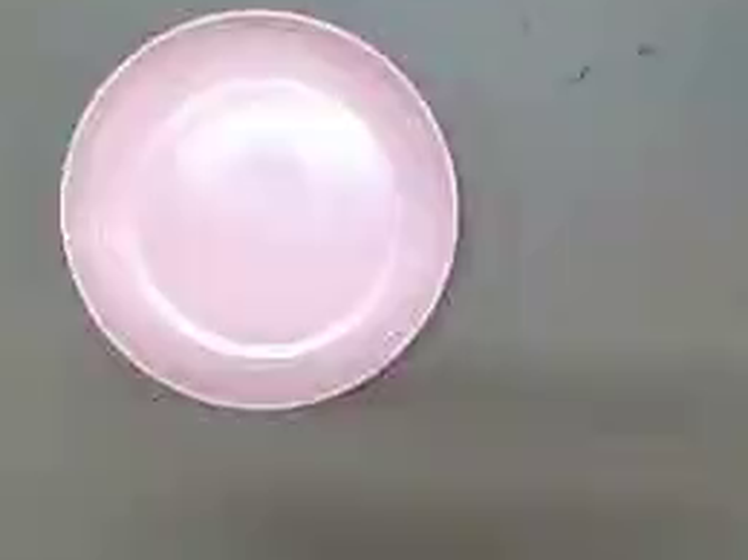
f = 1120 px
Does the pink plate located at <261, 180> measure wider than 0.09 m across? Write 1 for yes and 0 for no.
1
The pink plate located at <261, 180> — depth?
~0.57 m.
